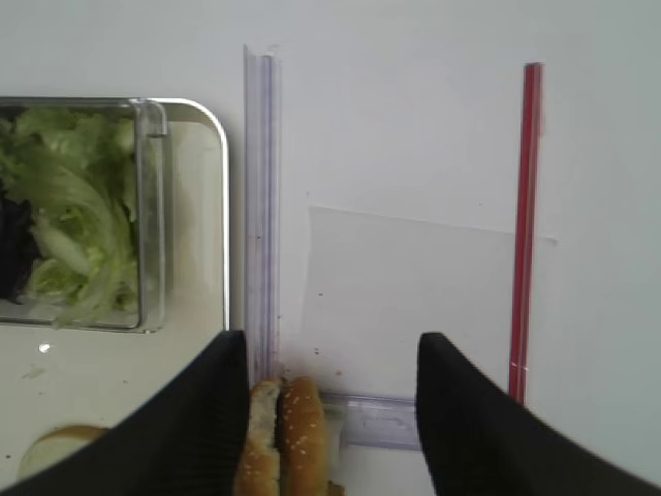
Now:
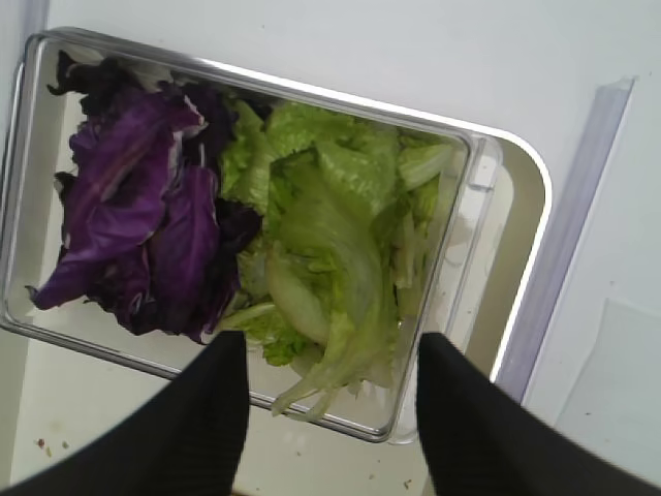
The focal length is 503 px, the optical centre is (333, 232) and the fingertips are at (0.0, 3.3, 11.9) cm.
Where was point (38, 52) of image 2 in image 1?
out of view
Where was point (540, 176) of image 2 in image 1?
[213, 123]
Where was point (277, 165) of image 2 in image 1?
[7, 148]
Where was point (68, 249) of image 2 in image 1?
out of view
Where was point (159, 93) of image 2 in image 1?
out of view
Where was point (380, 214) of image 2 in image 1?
[89, 167]
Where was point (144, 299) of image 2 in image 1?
out of view
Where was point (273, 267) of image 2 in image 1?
[40, 226]
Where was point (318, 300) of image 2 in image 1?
[76, 242]
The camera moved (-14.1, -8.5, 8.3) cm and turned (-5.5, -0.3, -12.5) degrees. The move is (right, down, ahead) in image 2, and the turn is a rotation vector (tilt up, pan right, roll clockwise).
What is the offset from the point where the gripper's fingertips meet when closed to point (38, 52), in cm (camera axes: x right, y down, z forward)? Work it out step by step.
Match in image 1: out of view, so can't triangulate
Estimated depth: about 21.9 cm
Right of the camera = (x - centre x) * depth / focal length = (38 - 333) * 21.9 / 503 = -12.8 cm
Down from the camera = (y - centre y) * depth / focal length = (52 - 232) * 21.9 / 503 = -7.8 cm
Offset = (right, down, depth) - fingertips = (-12.8, -7.8, 21.9) - (0.0, 3.3, 11.9) = (-12.8, -11.1, 10.0) cm
Between the fingers? no
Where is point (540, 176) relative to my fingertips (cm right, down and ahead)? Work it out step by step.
Match in image 1: (213, 123)
Lens distortion: small
Corrected for the turn = (213, 123) rotated by (5.5, 0.3, 12.5) degrees = (245, 48)
Parallax in x = 245 - 540 = -295 px
Pixels from centre = 245 - 333 = -88 px
Depth = (focal length * move right - pixels from centre * move ahead) / parallax = (503 * (-14.1) - (-88) * 8.3) / (-295) = (-7092.3 - (-730.4)) / (-295) = -6361.9 / (-295) = 21.6 cm
Right of the camera = (x - centre x) * depth / focal length = (540 - 333) * 21.6 / 503 = 8.9 cm
Down from the camera = (y - centre y) * depth / focal length = (176 - 232) * 21.6 / 503 = -2.4 cm
Offset = (right, down, depth) - fingertips = (8.9, -2.4, 21.6) - (0.0, 3.3, 11.9) = (8.9, -5.7, 9.7) cm
Between the fingers? no
